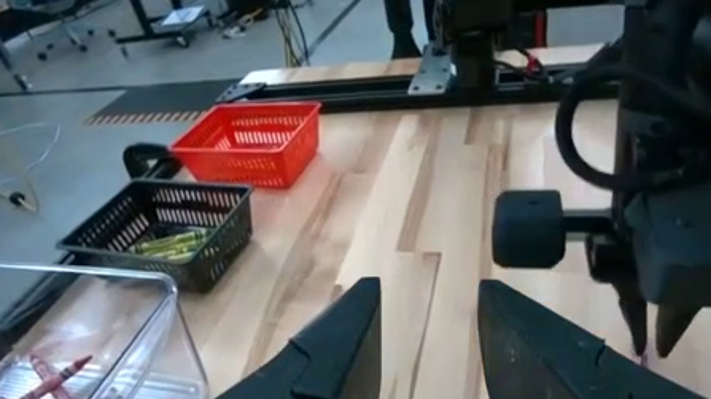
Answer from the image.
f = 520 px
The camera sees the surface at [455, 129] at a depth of 24.4 inches.
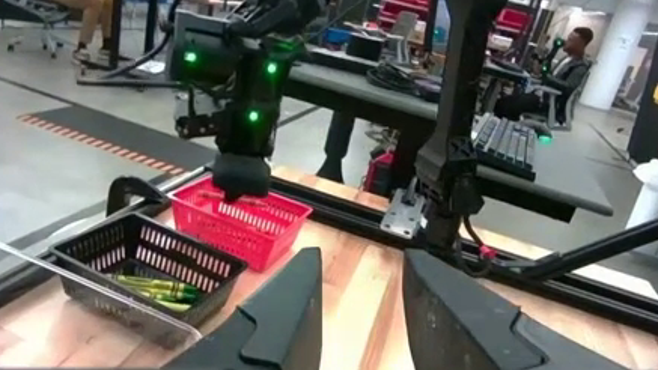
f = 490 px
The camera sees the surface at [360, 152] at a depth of 139.6 inches.
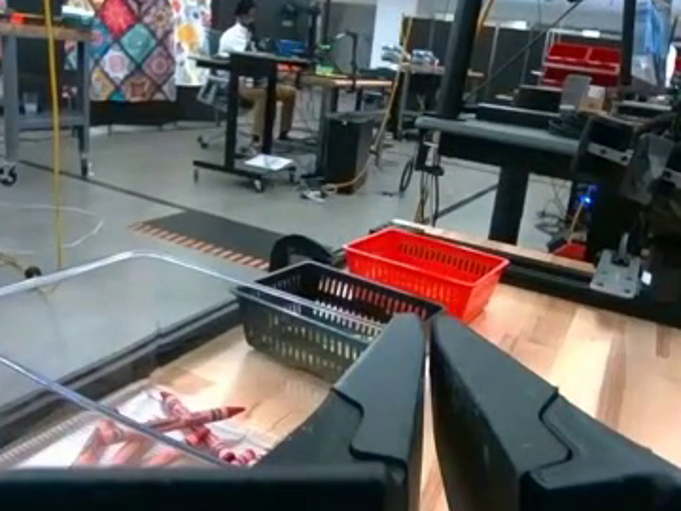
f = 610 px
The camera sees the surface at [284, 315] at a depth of 19.3 inches.
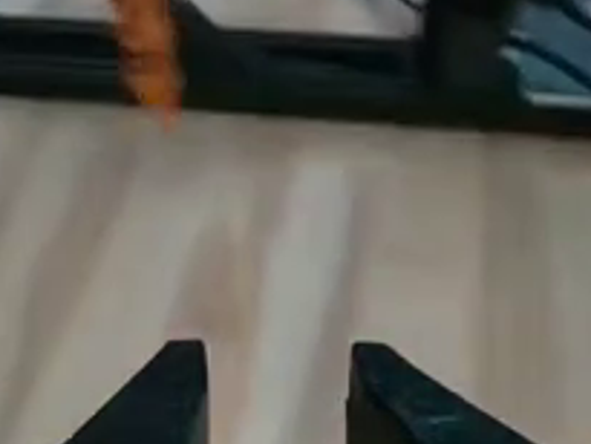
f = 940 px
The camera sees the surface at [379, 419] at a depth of 3.6 inches.
